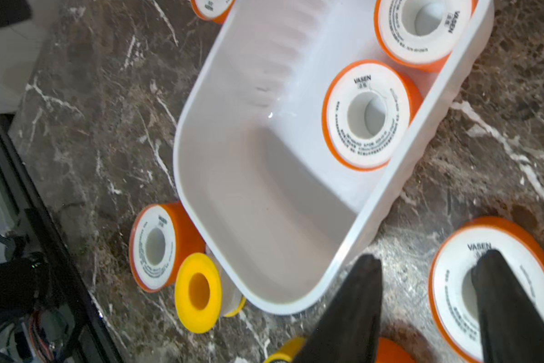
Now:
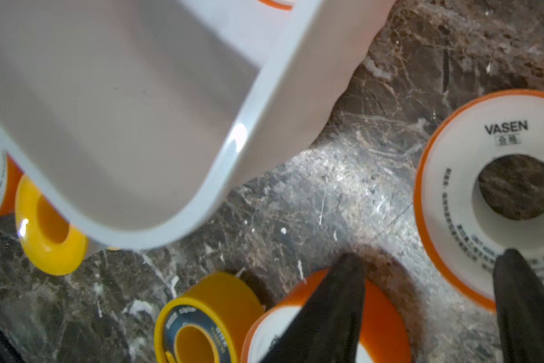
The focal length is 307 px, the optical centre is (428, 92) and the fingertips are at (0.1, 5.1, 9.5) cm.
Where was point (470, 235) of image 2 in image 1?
[462, 314]
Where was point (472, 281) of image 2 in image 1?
[466, 348]
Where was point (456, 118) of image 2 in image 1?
[452, 238]
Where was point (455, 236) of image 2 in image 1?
[453, 315]
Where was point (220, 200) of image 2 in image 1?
[326, 290]
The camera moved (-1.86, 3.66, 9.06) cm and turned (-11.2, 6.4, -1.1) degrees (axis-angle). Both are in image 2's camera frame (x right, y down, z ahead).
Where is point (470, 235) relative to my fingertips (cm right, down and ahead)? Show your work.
In image 1: (462, 314)
Lens distortion: small
Corrected for the turn = (462, 314) rotated by (11.2, -6.4, 1.1) degrees = (422, 232)
Disparity in x = 422 - 470 = -48 px
Pixels from centre = 422 - 428 = -6 px
Depth = (focal length * move right - pixels from centre * move ahead) / disparity = (307 * (-1.86) - (-6) * 9.06) / (-48) = (-571.02 - (-54.36)) / (-48) = -516.66 / (-48) = 10.8 cm
Right of the camera ~ 1.5 cm
Down from the camera ~ 4.7 cm
Offset = (right, down, depth) - fingertips = (1.5, 4.7, 10.8) - (0.1, 5.1, 9.5) = (1.4, -0.4, 1.3) cm
Between the fingers? maybe
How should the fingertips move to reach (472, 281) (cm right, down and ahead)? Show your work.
In image 1: (466, 348)
Lens distortion: small
Corrected for the turn = (466, 348) rotated by (11.2, -6.4, 1.1) degrees = (425, 259)
Disparity in x = 425 - 472 = -47 px
Pixels from centre = 425 - 428 = -3 px
Depth = (focal length * move right - pixels from centre * move ahead) / disparity = (307 * (-1.86) - (-3) * 9.06) / (-47) = (-571.02 - (-27.18)) / (-47) = -543.84 / (-47) = 11.6 cm
Right of the camera ~ 1.7 cm
Down from the camera ~ 6.7 cm
Offset = (right, down, depth) - fingertips = (1.7, 6.7, 11.6) - (0.1, 5.1, 9.5) = (1.6, 1.6, 2.1) cm
Between the fingers? no
